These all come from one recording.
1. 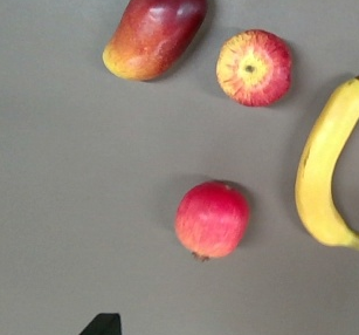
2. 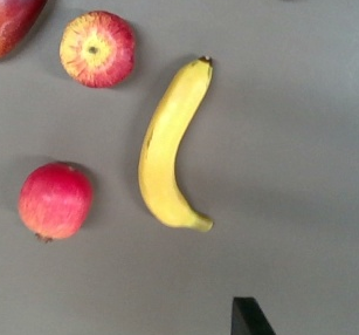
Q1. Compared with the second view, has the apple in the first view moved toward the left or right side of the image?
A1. right

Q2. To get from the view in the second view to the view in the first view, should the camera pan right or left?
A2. left

